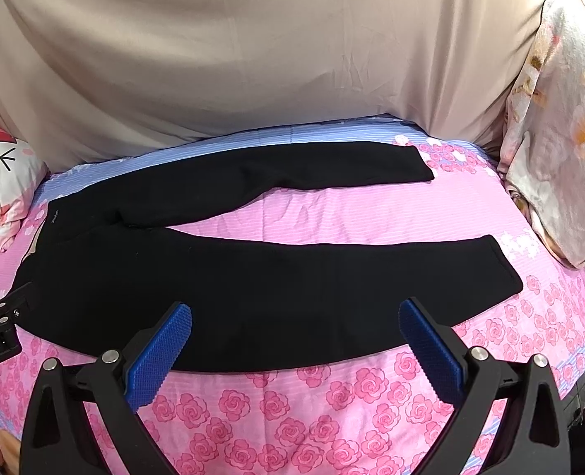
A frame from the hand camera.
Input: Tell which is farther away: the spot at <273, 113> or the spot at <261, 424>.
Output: the spot at <273, 113>
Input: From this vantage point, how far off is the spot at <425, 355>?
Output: ~82 mm
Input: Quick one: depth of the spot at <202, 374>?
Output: ~241 mm
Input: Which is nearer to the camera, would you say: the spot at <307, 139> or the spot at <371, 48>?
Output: the spot at <371, 48>
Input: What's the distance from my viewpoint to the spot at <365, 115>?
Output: ~517 mm
